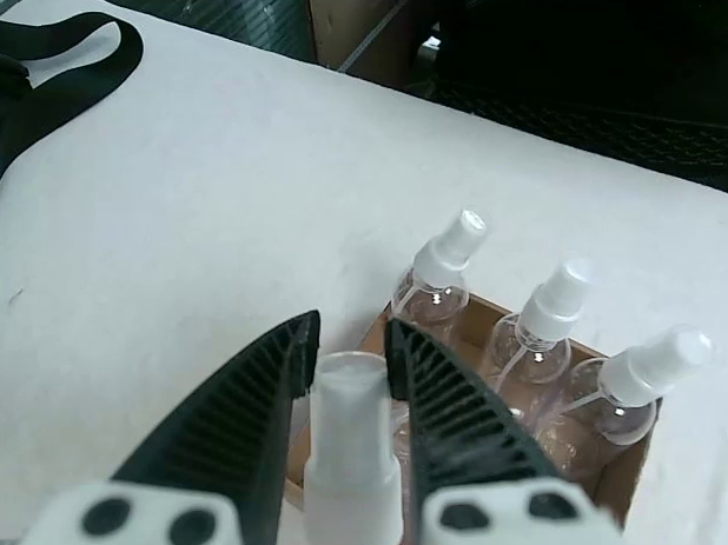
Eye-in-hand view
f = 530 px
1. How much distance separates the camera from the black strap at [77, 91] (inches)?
23
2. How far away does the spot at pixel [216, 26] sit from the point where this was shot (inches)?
45
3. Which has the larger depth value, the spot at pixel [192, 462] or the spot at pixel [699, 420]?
spot at pixel [699, 420]
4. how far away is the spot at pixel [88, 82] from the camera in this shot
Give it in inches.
24
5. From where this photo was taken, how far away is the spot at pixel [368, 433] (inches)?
6
